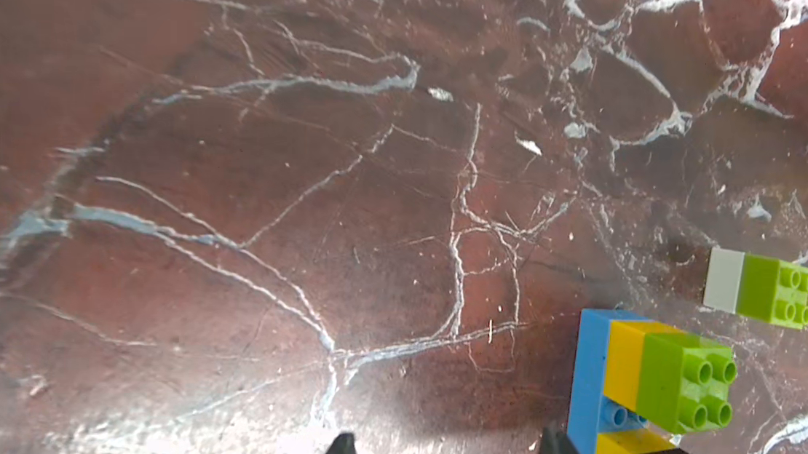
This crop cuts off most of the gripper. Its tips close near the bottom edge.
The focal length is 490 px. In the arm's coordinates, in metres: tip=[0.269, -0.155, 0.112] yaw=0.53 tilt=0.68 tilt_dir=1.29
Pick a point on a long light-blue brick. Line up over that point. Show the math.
Long light-blue brick: pixel (588, 391)
Where the gripper would land: (314, 317)
Offset right in the image ≈ 0.126 m
Offset up in the image ≈ -0.048 m
Image right, in the arm's axes = (cos(yaw), sin(yaw)) = (cos(0.53), sin(0.53)) = (0.863, 0.506)
Image up, in the arm's axes = (-sin(yaw), cos(yaw)) = (-0.506, 0.863)
Move = offset right × image right + offset up × image up = 0.126 × (0.863, 0.506) + (-0.048) × (-0.506, 0.863) = (0.133, 0.022) m
Target = tip + move = (0.269, -0.155) + (0.133, 0.022) = (0.402, -0.133) m
Length of the move = √(0.133² + 0.022²) = 0.135 m
Lined up before the move (within 0.02 m)? 0.135 ≥ 0.02, so no
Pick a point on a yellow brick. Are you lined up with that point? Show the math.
Yellow brick: pixel (624, 358)
Where the gripper would land: (314, 317)
Offset right in the image ≈ 0.132 m
Offset up in the image ≈ -0.030 m
Image right, in the arm's axes = (cos(yaw), sin(yaw)) = (cos(0.53), sin(0.53)) = (0.863, 0.506)
Image up, in the arm's axes = (-sin(yaw), cos(yaw)) = (-0.506, 0.863)
Move = offset right × image right + offset up × image up = 0.132 × (0.863, 0.506) + (-0.030) × (-0.506, 0.863) = (0.129, 0.041) m
Target = tip + move = (0.269, -0.155) + (0.129, 0.041) = (0.398, -0.114) m
Length of the move = √(0.129² + 0.041²) = 0.135 m
Lined up (within 0.02 m)? 0.135 ≥ 0.02, so no
